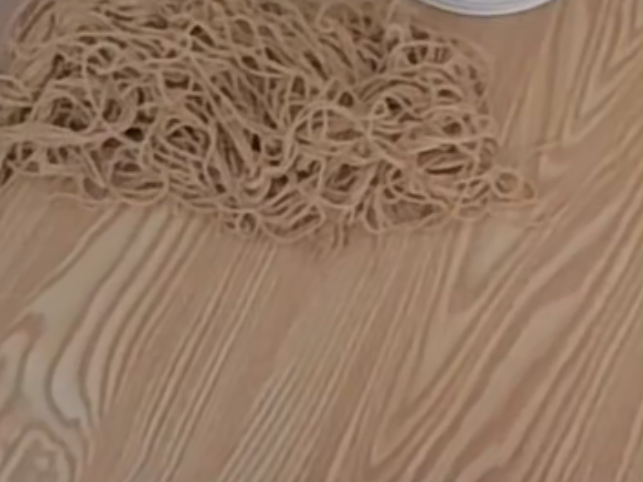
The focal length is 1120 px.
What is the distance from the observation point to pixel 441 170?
639mm

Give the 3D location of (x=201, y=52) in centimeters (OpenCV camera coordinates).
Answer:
(-6.7, -10.6, 62.3)

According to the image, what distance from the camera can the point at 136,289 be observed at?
0.645m

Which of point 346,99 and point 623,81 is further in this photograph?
point 623,81

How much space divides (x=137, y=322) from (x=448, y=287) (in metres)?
0.180

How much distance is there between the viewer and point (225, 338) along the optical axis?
0.641 m

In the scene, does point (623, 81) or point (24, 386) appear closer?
point (24, 386)

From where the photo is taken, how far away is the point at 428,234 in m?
0.659

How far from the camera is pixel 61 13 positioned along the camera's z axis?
63.9cm

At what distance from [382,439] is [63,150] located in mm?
246

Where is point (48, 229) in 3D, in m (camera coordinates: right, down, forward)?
(-0.161, -0.007, 0.653)

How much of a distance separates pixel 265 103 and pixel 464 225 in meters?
0.136

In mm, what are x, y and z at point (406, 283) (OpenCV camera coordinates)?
(49, 25, 651)

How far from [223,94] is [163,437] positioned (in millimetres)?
197

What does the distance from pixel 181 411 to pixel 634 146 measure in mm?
310

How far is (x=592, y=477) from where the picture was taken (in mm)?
623

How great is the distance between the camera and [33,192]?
0.656 m

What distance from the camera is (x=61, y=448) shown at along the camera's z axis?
620 millimetres

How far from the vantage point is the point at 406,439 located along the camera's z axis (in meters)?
0.629

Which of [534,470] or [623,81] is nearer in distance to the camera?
[534,470]
